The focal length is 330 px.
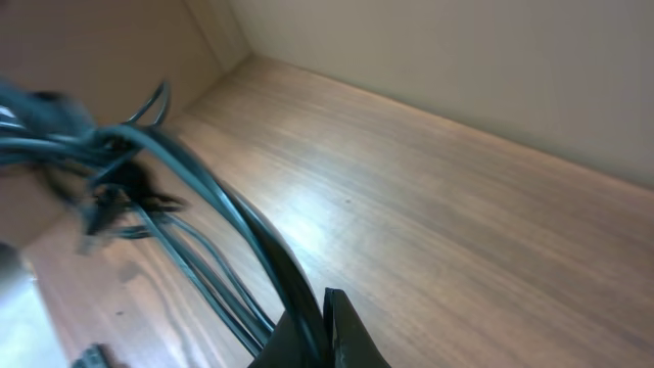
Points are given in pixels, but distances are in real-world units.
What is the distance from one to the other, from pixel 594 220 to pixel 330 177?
1.424ft

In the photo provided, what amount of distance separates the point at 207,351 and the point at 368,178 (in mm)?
406

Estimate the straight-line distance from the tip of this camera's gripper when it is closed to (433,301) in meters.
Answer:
0.446

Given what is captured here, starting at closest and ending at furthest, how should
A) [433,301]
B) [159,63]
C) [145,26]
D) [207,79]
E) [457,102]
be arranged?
1. [433,301]
2. [457,102]
3. [145,26]
4. [159,63]
5. [207,79]

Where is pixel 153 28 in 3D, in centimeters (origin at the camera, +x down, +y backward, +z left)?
(-37.2, -78.8, 40.7)

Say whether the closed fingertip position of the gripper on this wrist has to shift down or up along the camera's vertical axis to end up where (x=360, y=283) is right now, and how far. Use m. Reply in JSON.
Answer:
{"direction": "down", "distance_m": 0.126}

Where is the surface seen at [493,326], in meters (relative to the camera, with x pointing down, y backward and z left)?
(0.195, -0.447, -0.231)

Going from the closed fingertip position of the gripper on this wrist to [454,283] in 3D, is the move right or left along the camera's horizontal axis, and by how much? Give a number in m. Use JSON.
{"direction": "right", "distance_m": 0.195}

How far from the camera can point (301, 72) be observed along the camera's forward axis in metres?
0.898

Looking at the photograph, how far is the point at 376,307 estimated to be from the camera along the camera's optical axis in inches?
19.76

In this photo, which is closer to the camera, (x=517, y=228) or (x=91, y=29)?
(x=517, y=228)

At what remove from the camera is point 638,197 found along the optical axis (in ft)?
1.620

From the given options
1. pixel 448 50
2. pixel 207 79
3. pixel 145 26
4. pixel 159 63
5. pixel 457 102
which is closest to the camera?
pixel 448 50

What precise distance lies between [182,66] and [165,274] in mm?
551

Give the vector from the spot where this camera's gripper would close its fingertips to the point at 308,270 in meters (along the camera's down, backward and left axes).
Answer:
(0.113, -0.469, 0.026)

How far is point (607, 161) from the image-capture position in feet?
1.710

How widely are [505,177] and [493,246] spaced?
0.134 m

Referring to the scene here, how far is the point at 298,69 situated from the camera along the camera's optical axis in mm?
910

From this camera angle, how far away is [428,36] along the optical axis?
57.1 centimetres

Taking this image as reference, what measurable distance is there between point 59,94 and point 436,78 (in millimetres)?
796

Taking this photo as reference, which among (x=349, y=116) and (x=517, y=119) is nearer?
(x=517, y=119)

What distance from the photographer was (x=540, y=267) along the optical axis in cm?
47.4

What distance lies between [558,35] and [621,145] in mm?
201

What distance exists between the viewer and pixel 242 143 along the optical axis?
79.5cm

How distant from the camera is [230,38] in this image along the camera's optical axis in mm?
945

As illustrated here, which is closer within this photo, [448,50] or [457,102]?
[448,50]

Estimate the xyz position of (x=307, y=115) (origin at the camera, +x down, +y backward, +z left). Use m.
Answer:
(-0.163, -0.793, 0.039)
